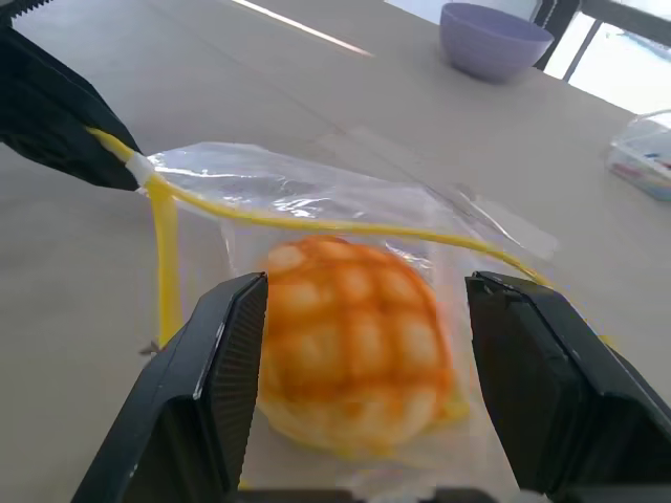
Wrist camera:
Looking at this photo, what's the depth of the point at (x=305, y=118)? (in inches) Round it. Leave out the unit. 13
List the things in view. In view are black gripper fingers, another dark gripper at the left, a clear bag with a yellow strip, a bun-like item, a purple bowl and a clear container.
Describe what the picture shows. Two black gripper fingers reach toward a clear plastic bag with a yellow strip along its opening and a round orange-and-cream bun-like item, while another dark gripper holds the bag's corner above a grey table.
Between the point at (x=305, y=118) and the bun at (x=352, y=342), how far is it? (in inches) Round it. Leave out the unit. 10
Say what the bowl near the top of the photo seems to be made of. The bowl seems to be made of smooth plastic.
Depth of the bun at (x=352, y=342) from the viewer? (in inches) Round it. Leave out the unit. 5
